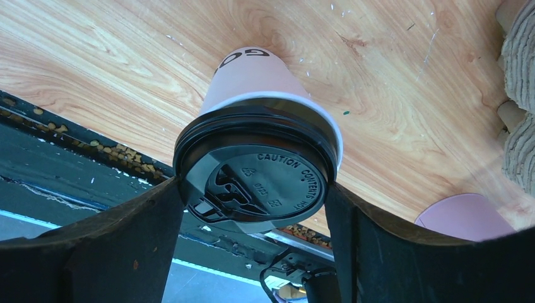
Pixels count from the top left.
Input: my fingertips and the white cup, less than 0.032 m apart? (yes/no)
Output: no
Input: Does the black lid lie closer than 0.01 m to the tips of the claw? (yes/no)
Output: no
